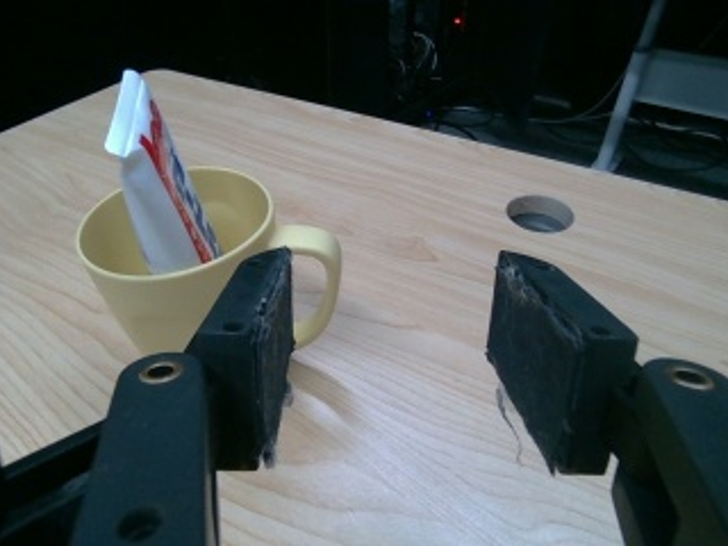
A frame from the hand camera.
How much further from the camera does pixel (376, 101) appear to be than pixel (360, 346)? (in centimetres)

Just about 129 cm.

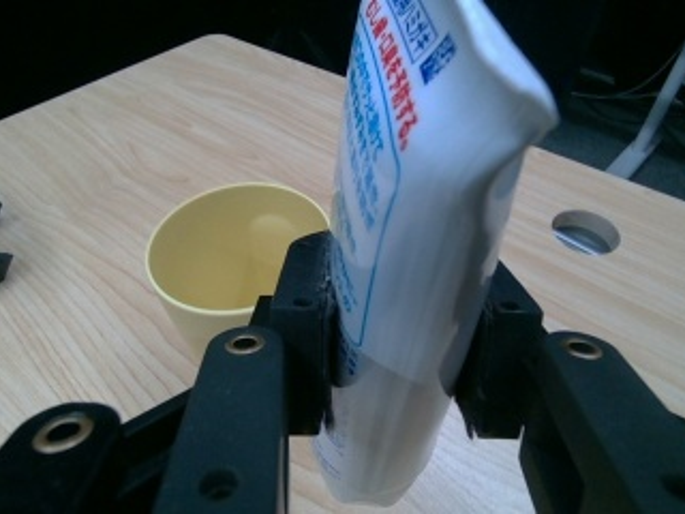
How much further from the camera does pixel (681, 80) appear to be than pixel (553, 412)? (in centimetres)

Just about 122 cm.

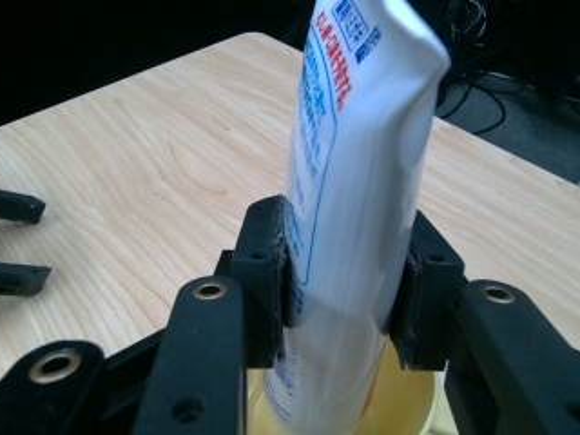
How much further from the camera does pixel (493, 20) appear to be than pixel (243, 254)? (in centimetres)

Just about 148 cm.

